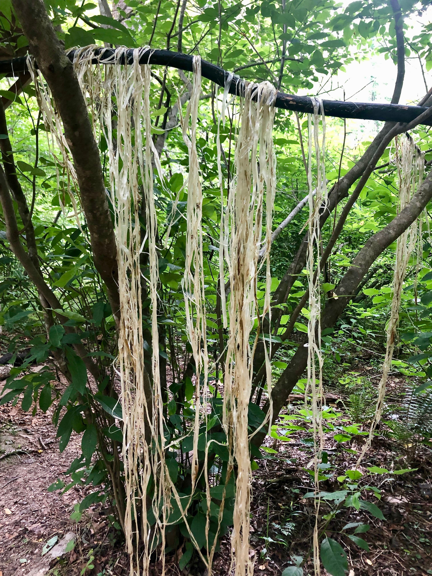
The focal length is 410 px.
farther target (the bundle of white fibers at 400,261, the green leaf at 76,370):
The bundle of white fibers
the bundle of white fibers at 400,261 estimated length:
4 feet
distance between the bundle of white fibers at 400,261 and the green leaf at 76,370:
3 feet
